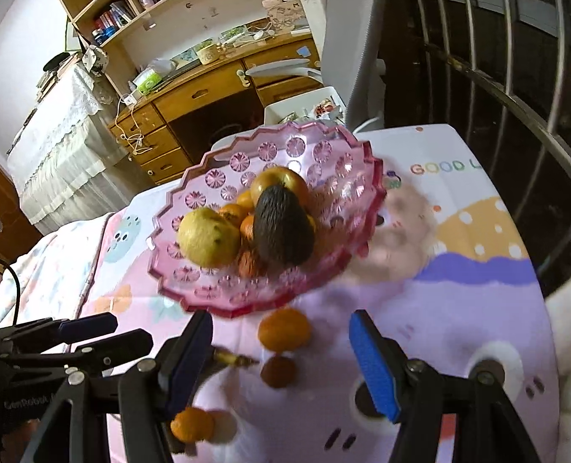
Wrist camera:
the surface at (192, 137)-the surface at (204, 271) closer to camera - the surface at (204, 271)
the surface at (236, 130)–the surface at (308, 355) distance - 150.1 cm
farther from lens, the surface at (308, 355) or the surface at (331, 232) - the surface at (331, 232)
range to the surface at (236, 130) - 148.2 cm
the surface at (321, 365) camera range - 20.4 cm
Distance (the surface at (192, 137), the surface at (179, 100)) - 32.8 cm
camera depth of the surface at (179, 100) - 103.5 cm
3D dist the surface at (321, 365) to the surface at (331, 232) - 13.1 cm
